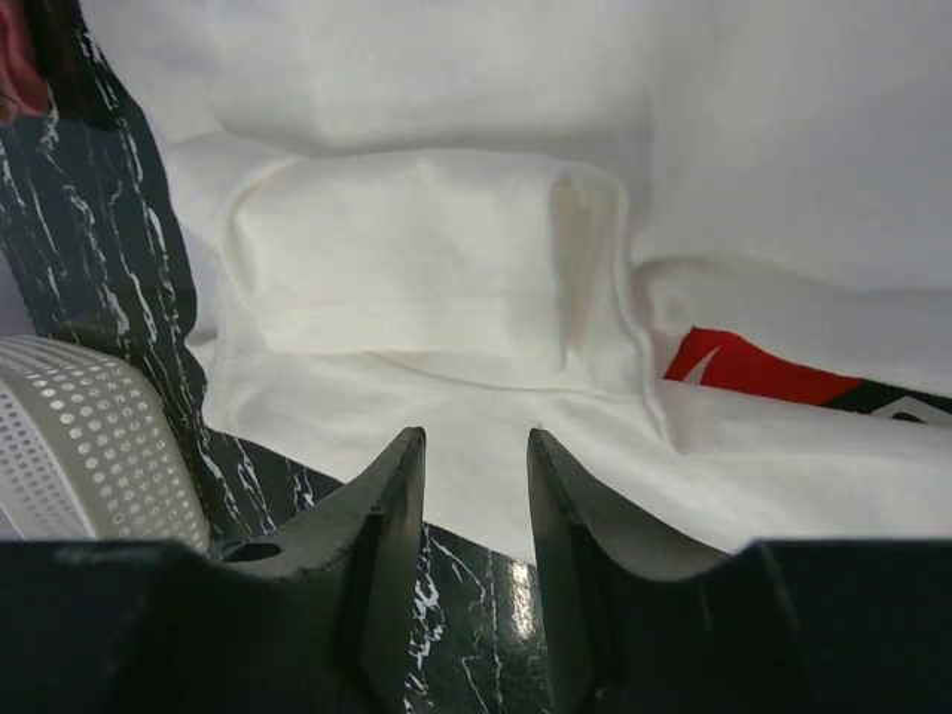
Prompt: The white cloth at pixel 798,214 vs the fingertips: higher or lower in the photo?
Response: higher

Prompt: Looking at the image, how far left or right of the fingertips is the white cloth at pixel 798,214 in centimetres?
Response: right: 7.7

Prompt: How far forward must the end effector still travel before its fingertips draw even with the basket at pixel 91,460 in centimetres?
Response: 12.8

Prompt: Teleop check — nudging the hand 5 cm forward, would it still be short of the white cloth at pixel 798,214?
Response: no

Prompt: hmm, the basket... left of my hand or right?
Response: left

